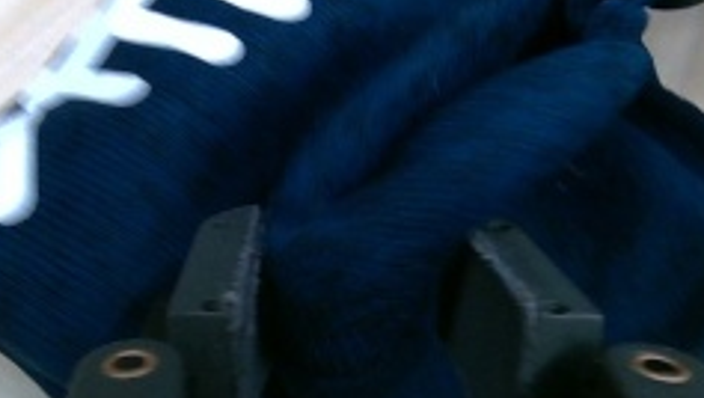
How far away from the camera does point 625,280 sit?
0.536 ft

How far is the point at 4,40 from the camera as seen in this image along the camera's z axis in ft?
0.685

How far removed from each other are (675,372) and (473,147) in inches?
1.74

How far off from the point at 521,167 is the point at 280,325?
0.044 m

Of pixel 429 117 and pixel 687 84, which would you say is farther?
pixel 687 84

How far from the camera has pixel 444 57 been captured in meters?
0.125

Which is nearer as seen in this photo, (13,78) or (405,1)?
(405,1)

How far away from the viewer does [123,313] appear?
10.3 centimetres

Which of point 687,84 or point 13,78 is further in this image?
point 687,84

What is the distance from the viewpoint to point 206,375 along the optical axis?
7.1 cm

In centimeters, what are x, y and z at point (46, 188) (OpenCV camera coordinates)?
(-5.9, -0.2, 12.0)

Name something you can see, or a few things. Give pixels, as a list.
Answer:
- cloth (441,161)

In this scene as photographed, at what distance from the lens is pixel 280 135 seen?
0.441 feet

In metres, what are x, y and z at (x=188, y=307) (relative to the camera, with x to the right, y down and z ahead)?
(-0.019, 0.012, 0.072)

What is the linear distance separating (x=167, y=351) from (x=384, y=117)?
0.059 meters

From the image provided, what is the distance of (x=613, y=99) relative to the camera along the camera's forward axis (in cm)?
11.0

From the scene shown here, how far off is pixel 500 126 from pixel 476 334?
0.114ft

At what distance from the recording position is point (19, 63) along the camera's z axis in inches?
8.05
